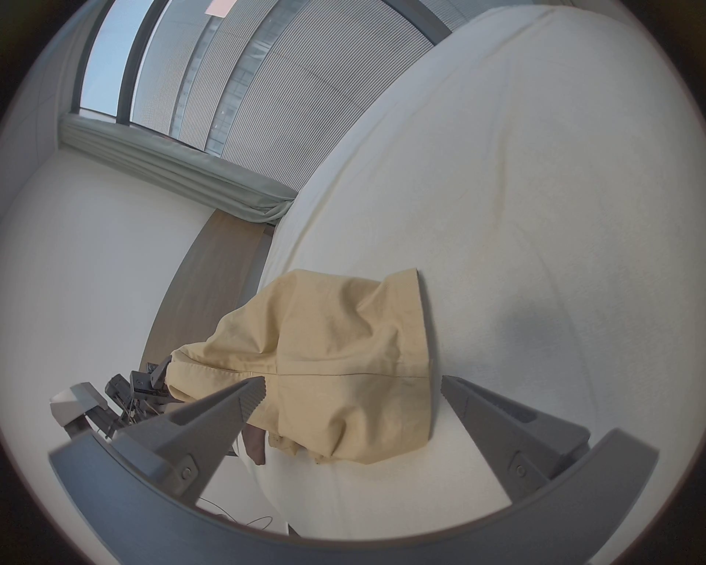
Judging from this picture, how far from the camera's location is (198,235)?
96.4 cm

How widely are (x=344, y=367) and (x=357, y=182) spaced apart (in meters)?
0.409

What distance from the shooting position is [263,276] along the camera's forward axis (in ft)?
3.204

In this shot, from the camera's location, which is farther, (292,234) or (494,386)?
(292,234)

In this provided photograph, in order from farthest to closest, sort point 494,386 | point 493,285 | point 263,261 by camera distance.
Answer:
point 263,261 > point 493,285 > point 494,386

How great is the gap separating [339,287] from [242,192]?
49.86 inches

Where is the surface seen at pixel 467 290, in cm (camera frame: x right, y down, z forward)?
(9.7, 0.6, 14.6)

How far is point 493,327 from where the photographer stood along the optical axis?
0.390ft

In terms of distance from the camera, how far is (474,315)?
0.440 feet

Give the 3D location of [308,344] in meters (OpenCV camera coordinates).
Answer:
(-0.041, 0.057, 0.172)

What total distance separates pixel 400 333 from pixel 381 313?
0.090 ft

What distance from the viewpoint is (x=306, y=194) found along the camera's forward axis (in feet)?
3.013

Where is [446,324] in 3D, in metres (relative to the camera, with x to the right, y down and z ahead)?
(0.081, 0.035, 0.151)

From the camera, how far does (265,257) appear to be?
1193 mm

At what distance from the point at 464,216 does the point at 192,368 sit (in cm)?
39.8

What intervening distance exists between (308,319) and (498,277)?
172 millimetres

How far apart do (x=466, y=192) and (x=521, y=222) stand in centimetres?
7.3

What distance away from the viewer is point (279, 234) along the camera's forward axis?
1.082 m

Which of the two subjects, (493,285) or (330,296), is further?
(330,296)

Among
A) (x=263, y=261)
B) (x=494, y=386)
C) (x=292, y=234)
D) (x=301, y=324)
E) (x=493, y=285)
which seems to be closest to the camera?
(x=494, y=386)

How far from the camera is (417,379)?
0.133 metres

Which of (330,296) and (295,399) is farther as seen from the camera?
(330,296)

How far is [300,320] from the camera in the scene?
0.610ft
